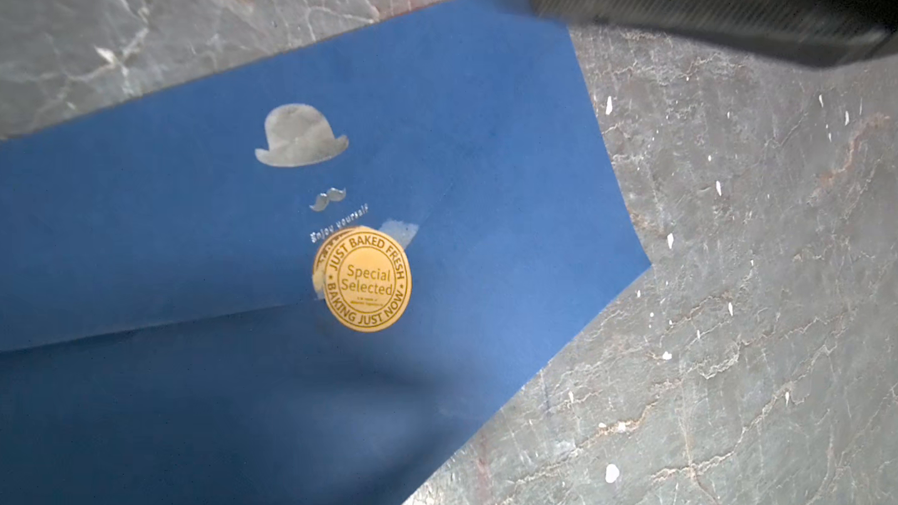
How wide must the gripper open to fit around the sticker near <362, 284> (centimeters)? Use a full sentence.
The true width of the sticker near <362, 284> is 2.4 cm.

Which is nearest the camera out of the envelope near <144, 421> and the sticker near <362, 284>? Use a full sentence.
The envelope near <144, 421> and the sticker near <362, 284> differ in depth, and the closer of them is the envelope.

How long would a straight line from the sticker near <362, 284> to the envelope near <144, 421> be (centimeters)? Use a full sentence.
Measured point to point, the sticker near <362, 284> and the envelope near <144, 421> are 5.6 cm apart.

